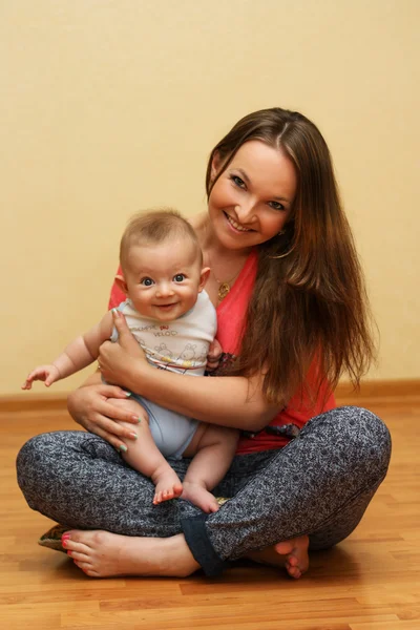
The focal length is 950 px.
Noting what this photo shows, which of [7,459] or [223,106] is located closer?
[7,459]

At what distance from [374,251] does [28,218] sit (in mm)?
1205

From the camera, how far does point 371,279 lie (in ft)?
11.1

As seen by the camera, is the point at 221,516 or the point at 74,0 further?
the point at 74,0

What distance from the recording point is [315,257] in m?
1.83

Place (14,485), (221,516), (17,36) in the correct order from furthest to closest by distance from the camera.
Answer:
(17,36), (14,485), (221,516)

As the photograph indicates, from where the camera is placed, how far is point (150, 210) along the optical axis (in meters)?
1.81

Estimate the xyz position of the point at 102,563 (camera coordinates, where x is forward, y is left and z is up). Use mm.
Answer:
(1712, 194, -448)

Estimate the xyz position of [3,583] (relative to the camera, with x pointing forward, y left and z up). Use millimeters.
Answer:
(1704, 371, -482)

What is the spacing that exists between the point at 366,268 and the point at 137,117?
3.16 feet

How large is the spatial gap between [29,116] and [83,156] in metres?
0.21

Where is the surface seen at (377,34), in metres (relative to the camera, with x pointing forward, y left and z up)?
(3.22, -0.57, 0.95)

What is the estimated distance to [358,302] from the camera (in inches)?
73.9

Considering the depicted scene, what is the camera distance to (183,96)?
314 cm

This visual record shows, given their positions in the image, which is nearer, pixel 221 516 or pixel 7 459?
pixel 221 516

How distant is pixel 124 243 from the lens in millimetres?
1738

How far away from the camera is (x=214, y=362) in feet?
6.17

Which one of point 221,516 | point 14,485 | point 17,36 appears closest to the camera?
point 221,516

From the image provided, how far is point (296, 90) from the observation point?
10.5ft

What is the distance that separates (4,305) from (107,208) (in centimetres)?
47

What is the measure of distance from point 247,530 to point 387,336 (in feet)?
6.13

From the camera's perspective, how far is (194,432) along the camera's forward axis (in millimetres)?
1858

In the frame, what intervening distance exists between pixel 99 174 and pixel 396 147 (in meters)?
1.04
